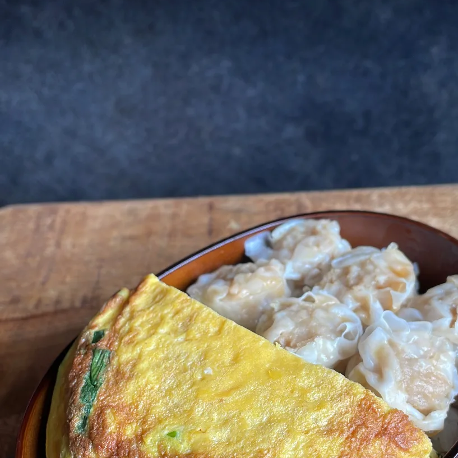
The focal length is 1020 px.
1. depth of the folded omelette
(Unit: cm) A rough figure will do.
33 centimetres.
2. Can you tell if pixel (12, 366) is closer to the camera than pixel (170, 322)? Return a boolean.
False
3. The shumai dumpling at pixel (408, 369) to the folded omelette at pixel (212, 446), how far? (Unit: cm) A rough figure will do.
8 centimetres.
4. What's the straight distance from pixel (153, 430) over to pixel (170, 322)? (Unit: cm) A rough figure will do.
5 centimetres.
